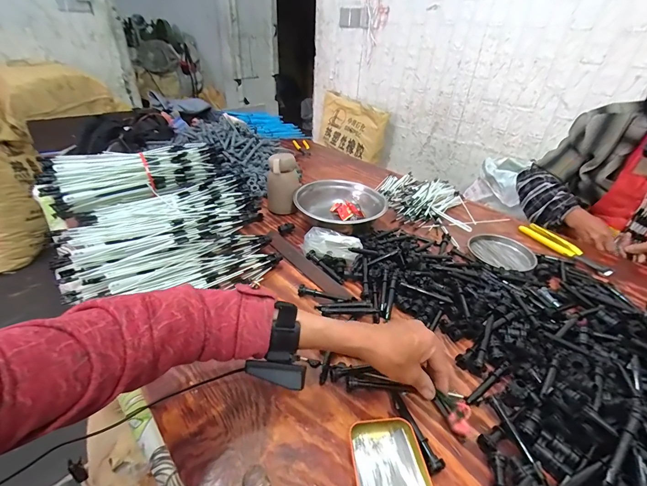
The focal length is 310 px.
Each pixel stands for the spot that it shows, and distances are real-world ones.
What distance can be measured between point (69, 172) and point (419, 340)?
68.4 centimetres

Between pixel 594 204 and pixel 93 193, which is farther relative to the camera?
pixel 594 204

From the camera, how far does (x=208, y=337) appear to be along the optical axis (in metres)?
0.335

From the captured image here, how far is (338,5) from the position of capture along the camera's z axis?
2281 millimetres

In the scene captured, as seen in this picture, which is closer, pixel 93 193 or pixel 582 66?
pixel 93 193

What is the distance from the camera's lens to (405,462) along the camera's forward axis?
34.6 cm

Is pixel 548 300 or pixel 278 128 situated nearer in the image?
pixel 548 300

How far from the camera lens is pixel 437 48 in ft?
5.736

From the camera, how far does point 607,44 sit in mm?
1268

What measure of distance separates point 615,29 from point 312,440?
1817 mm

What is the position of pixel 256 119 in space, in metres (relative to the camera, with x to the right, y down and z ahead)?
(-0.349, -0.640, 1.615)

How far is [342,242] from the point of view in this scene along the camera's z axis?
25.81 inches

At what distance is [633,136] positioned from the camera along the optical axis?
0.892 m

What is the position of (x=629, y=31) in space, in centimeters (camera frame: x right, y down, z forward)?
(118.9, -82.1, 121.3)

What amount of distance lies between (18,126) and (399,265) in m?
2.537

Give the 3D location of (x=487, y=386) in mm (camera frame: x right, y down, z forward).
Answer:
(222, 194, 423)

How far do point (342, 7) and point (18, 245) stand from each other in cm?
276.5

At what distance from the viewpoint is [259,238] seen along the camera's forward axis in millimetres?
667

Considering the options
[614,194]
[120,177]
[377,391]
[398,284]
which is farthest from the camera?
[614,194]

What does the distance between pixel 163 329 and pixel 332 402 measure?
23.2cm

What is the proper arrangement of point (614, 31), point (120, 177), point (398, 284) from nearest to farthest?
point (398, 284) < point (120, 177) < point (614, 31)

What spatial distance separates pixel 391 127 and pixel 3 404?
7.551 ft

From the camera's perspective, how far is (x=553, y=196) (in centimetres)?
98.4
